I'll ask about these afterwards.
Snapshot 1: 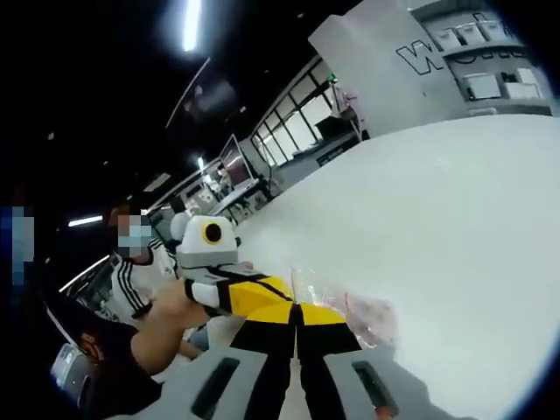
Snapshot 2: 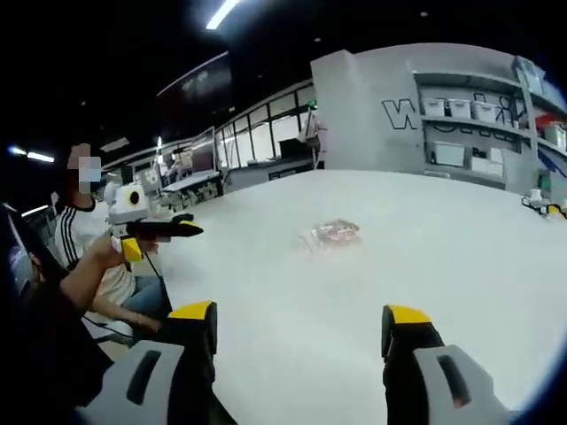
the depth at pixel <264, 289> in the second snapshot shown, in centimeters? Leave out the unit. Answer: 25
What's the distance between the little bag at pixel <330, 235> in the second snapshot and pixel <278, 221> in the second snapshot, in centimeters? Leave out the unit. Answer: 16
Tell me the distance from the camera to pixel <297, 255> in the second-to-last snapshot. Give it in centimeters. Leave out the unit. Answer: 35
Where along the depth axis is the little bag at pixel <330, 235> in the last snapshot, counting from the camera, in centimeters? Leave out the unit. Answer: 38
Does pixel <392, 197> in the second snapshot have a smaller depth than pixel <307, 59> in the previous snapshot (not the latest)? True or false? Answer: True
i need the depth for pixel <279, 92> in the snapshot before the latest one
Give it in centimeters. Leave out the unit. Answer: 385
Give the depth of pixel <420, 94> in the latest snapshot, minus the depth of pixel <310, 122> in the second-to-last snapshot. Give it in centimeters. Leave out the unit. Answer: -243
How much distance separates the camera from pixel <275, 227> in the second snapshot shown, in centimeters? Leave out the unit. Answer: 45
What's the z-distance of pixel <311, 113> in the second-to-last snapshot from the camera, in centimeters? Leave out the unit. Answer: 379
